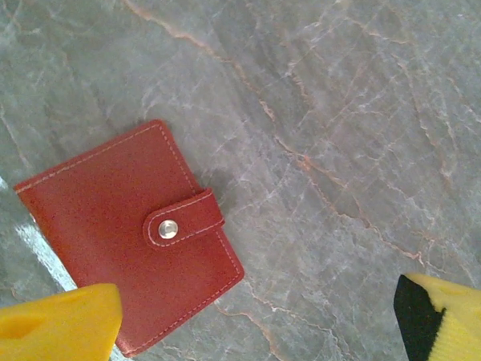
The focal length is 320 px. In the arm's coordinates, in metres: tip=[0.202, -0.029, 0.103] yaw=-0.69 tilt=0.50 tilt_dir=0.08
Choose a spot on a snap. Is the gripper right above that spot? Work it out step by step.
Snap: at (169, 230)
Where the gripper would land: (205, 226)
Offset right in the image ~ -0.018 m
Offset up in the image ~ 0.000 m
Image right, in the arm's axes = (cos(yaw), sin(yaw)) = (cos(-0.69), sin(-0.69)) = (0.771, -0.637)
Image up, in the arm's axes = (-sin(yaw), cos(yaw)) = (0.637, 0.771)
Move = offset right * image right + offset up * image up = -0.018 * (0.771, -0.637) + 0.000 * (0.637, 0.771) = (-0.014, 0.011) m
New position = tip + move = (0.202, -0.029) + (-0.014, 0.011) = (0.188, -0.018) m
Length of the move = sqrt((-0.014)**2 + 0.011**2) = 0.018 m
Lined up (within 0.02 m)? 0.018 < 0.02, so yes
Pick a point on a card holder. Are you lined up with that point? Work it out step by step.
Card holder: at (112, 214)
Where the gripper would land: (205, 226)
Offset right in the image ~ -0.045 m
Offset up in the image ~ 0.010 m
Image right, in the arm's axes = (cos(yaw), sin(yaw)) = (cos(-0.69), sin(-0.69)) = (0.771, -0.637)
Image up, in the arm's axes = (-sin(yaw), cos(yaw)) = (0.637, 0.771)
Move = offset right * image right + offset up * image up = -0.045 * (0.771, -0.637) + 0.010 * (0.637, 0.771) = (-0.028, 0.036) m
New position = tip + move = (0.202, -0.029) + (-0.028, 0.036) = (0.174, 0.007) m
Length of the move = sqrt((-0.028)**2 + 0.036**2) = 0.046 m
Lined up (within 0.02 m)? 0.046 >= 0.02, so no
